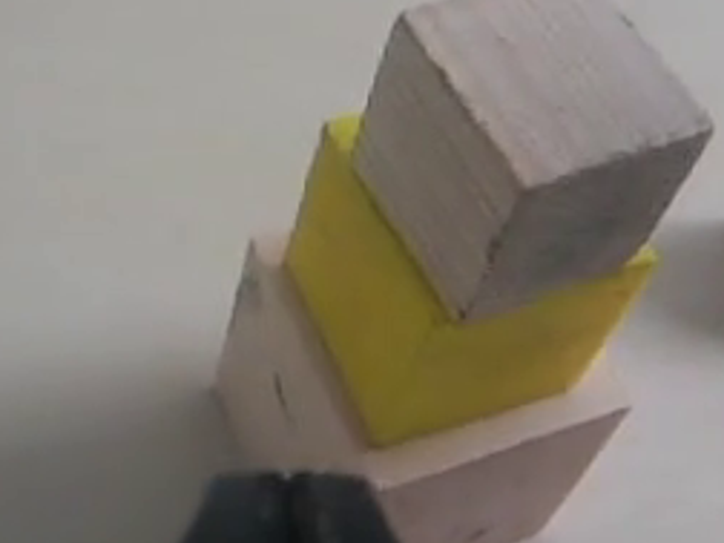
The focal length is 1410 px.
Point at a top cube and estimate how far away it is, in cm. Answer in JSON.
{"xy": [530, 145], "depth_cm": 27.6}
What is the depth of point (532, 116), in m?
0.281
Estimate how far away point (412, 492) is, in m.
0.355
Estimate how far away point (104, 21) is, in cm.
54.1
